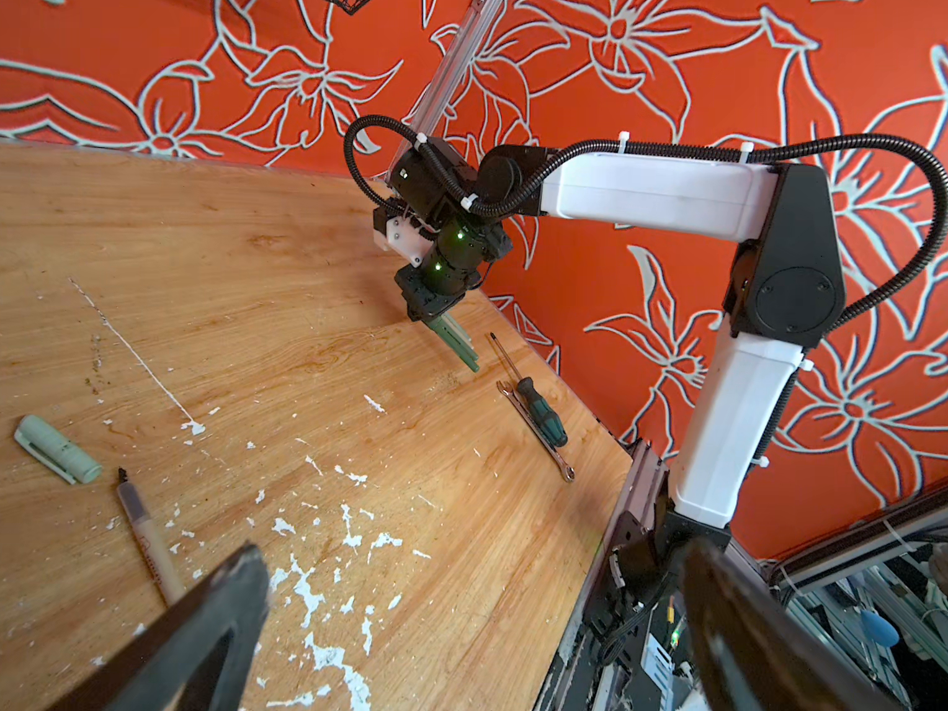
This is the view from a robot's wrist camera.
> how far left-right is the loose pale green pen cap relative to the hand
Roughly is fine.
left: 27 cm
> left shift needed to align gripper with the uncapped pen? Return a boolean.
true
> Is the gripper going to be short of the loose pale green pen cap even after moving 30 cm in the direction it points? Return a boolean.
false
